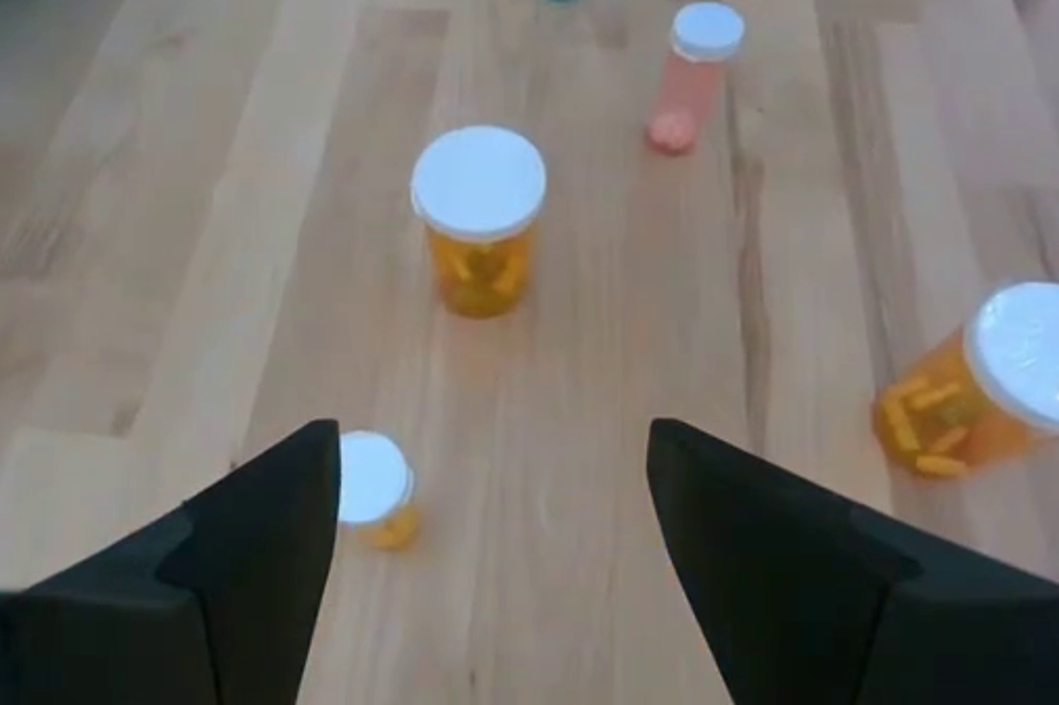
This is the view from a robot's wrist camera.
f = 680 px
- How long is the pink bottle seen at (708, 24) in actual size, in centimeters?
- 6.5 cm
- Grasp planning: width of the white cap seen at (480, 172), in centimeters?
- 4.4 cm
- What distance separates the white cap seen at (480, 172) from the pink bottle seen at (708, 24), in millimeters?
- 115 mm
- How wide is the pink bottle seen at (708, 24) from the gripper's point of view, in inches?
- 0.9 in
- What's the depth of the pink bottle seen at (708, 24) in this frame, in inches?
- 10.1 in
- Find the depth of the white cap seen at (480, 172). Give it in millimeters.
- 226 mm
